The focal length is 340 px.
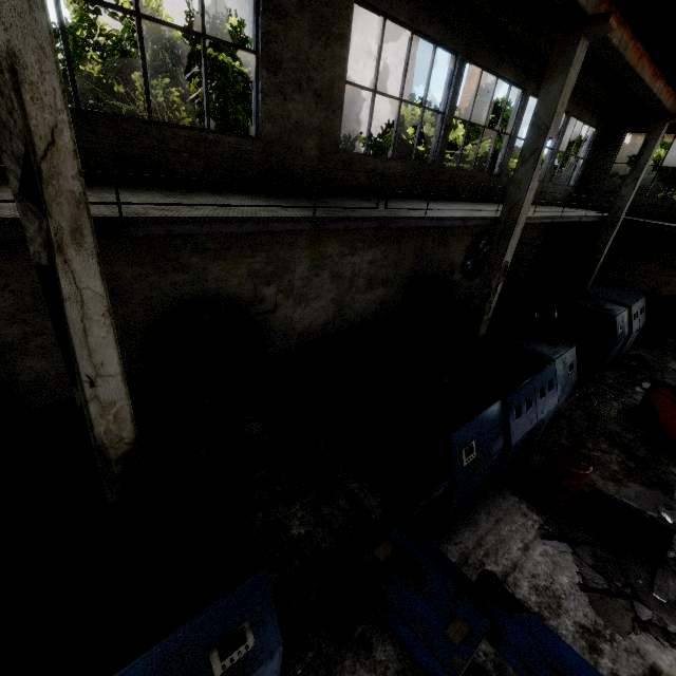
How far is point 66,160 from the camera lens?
2.67 meters

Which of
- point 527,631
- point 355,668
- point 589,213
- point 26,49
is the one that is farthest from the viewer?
point 589,213

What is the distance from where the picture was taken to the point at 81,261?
3008mm

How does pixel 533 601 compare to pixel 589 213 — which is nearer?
pixel 533 601

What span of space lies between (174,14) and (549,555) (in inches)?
3199

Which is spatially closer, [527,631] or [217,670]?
[217,670]

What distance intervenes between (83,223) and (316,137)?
5.62 metres

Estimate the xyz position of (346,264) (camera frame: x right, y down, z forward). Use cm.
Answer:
(25, -202, 932)

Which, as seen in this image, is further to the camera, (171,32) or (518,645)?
(171,32)

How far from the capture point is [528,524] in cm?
549

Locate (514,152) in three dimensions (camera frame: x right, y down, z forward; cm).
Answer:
(1724, -1806, 3294)

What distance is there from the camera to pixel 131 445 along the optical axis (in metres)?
4.09

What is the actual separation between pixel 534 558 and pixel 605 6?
10.2 m

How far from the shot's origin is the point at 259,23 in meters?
5.70

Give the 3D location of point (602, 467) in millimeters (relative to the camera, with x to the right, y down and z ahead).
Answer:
(5351, 2617, 6836)

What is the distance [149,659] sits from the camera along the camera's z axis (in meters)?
2.30

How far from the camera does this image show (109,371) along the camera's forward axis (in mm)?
3561

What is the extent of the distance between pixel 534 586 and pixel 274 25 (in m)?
9.62

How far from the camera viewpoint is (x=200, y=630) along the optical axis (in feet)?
8.25

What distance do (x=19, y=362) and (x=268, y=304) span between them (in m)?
4.58

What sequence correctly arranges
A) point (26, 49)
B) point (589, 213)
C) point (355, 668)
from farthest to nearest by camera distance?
point (589, 213), point (355, 668), point (26, 49)

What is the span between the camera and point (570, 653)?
8.84 ft

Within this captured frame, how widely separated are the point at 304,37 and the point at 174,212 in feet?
15.6
